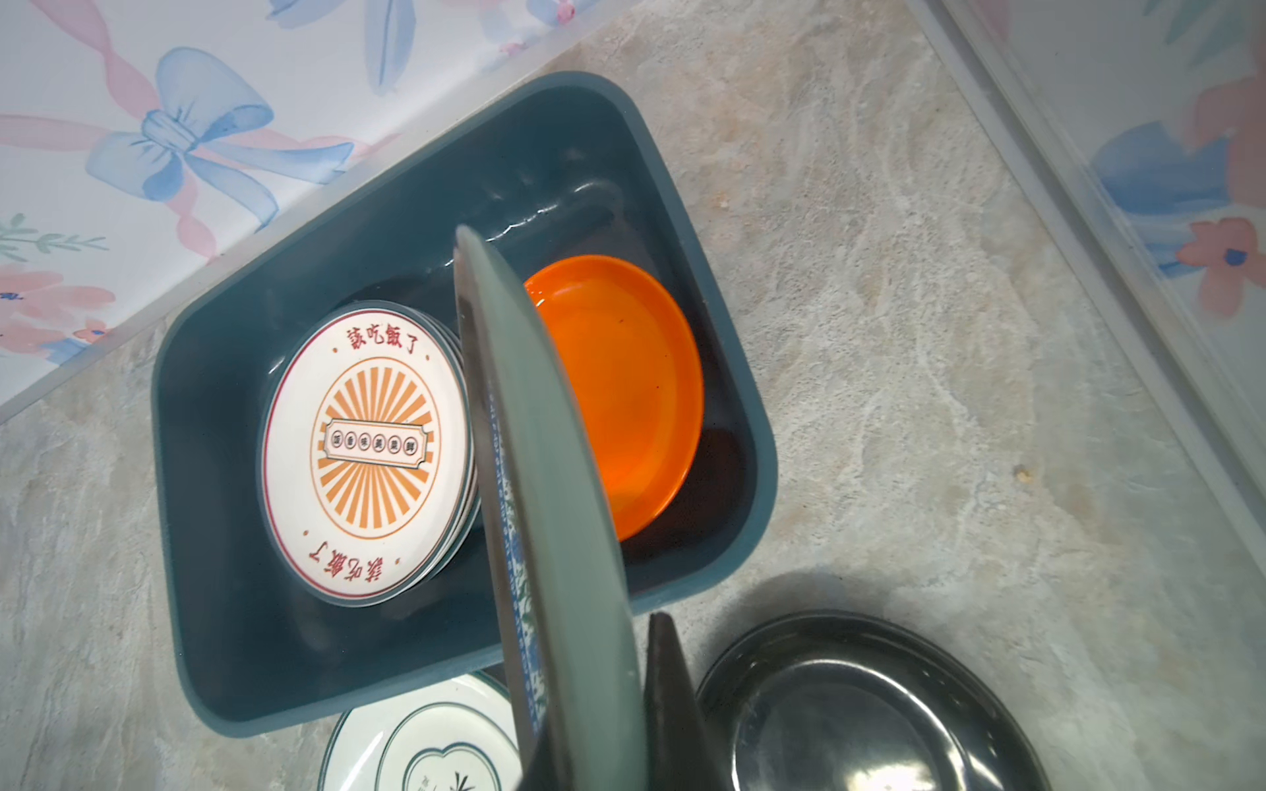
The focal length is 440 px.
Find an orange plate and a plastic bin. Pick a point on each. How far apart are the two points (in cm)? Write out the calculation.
Orange plate: pixel (613, 320), depth ≈ 25.0 cm
Plastic bin: pixel (551, 174), depth ≈ 27.5 cm
Gap in the image plane ≈ 9.6 cm
Depth gap = 27.5 - 25.0 = 2.5 cm
Distance = √(gap in the image plane² + depth gap²) = √(9.6² + 2.5²) = 9.9 cm
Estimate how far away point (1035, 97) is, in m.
0.259
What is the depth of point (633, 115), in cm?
21.5
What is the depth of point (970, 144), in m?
0.235
